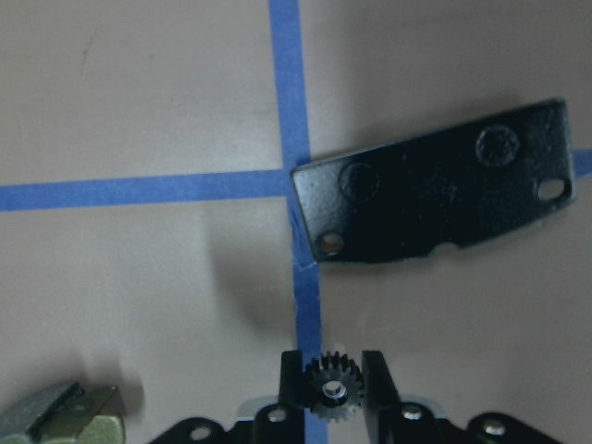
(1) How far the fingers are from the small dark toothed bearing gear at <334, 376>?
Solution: 1.3 centimetres
